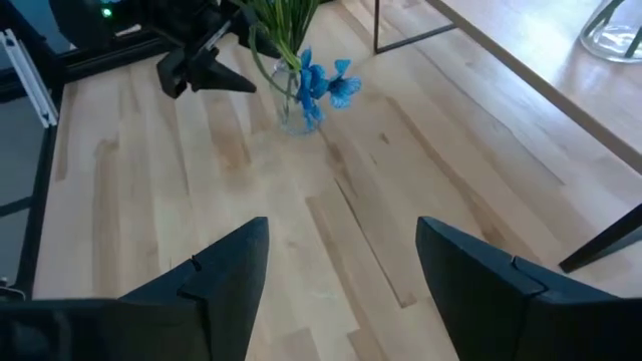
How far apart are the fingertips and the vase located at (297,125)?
36 cm.
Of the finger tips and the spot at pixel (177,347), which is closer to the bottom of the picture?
The spot at pixel (177,347).
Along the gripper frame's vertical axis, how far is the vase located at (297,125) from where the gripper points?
4 cm down.
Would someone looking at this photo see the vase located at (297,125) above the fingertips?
Yes.
